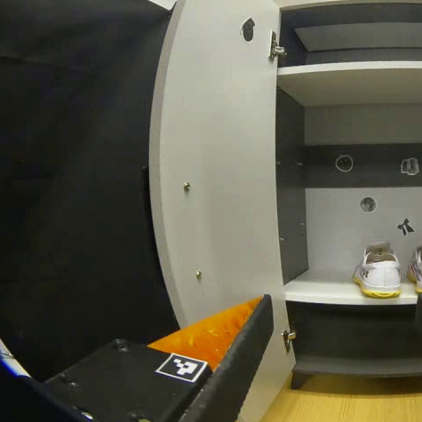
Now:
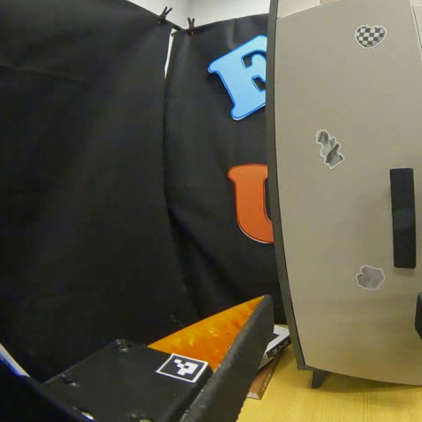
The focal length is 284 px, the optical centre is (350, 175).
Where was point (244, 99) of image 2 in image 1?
hidden
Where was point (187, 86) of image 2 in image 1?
hidden
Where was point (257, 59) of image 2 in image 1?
hidden
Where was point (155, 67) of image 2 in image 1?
hidden
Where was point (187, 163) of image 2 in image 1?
hidden
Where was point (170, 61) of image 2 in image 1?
hidden
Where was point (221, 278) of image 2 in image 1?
hidden
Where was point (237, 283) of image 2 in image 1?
hidden
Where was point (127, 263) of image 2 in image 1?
[126, 249]
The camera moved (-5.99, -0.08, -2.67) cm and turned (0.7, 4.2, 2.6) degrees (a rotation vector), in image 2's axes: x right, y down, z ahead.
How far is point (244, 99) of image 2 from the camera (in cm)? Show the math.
Match in image 1: hidden, so can't triangulate
Depth: about 94.6 cm
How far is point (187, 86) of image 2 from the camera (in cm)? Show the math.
Match in image 1: hidden, so can't triangulate
Depth: about 90.6 cm
